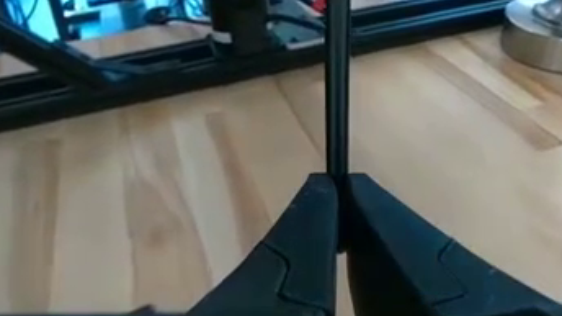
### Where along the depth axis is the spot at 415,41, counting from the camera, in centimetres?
53.2 centimetres.

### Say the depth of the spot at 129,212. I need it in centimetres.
35.7 centimetres.

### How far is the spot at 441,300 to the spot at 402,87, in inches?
16.3 inches.

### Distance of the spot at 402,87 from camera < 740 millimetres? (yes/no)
Yes.

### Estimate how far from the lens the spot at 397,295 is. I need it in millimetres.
70 millimetres.

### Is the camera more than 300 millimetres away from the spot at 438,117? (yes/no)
Yes.

